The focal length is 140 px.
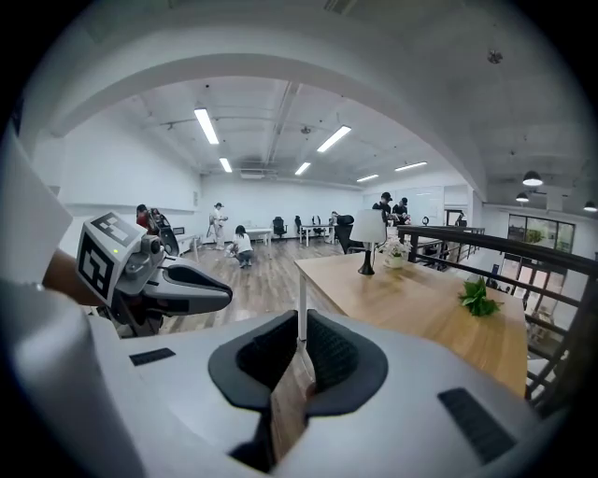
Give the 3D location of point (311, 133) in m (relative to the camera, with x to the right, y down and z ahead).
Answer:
(0.306, -3.258, 3.731)

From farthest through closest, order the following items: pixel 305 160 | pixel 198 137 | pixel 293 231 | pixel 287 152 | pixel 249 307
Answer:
pixel 293 231, pixel 305 160, pixel 287 152, pixel 198 137, pixel 249 307

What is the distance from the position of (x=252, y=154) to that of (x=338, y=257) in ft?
17.691

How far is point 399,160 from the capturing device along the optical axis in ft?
15.969

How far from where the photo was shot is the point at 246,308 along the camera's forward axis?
5.480 feet

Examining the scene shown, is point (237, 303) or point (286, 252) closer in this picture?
point (237, 303)

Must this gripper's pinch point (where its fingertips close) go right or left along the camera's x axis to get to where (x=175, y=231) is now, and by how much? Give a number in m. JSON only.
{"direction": "left", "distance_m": 3.051}

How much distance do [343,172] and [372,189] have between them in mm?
1645

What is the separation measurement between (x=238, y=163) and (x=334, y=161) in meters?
4.148

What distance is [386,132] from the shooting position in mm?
3263

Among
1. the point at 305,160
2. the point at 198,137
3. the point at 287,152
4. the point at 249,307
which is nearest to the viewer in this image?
the point at 249,307

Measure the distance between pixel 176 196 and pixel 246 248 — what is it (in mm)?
3230

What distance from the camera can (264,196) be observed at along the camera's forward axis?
614.4 cm

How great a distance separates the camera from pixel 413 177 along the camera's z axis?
476.1 cm

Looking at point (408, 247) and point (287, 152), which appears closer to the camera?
point (408, 247)

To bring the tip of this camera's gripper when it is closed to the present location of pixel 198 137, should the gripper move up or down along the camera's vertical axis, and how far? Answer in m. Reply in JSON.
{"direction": "up", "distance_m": 2.943}

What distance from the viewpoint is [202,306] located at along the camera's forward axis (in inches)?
5.51

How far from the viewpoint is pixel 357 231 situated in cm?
75.3

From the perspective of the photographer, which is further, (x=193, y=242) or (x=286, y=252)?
(x=286, y=252)

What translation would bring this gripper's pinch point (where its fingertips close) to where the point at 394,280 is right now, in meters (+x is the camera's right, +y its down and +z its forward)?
(0.517, 0.168, 0.572)

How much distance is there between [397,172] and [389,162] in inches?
22.69

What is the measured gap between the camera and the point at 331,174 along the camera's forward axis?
634.7 cm

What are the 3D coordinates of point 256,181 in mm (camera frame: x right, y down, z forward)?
(-2038, -2654, 5963)

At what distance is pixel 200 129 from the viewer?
8.586 feet

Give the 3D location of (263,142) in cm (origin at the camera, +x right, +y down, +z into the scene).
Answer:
(-124.4, -316.2, 395.0)

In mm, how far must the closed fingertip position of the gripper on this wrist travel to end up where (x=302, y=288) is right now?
1033

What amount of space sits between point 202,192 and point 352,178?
281.75 inches
